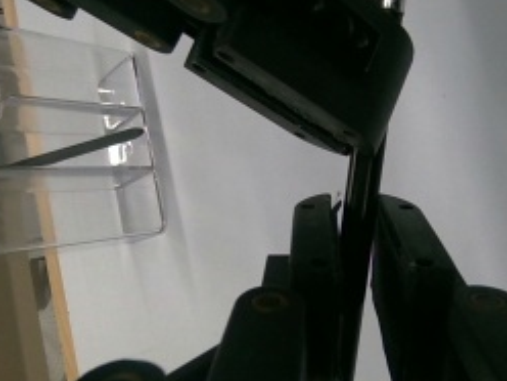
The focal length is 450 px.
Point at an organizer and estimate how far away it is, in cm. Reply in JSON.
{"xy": [37, 93], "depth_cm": 25.0}
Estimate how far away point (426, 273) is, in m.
0.073
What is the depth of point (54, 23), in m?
0.386
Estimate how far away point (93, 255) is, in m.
0.369
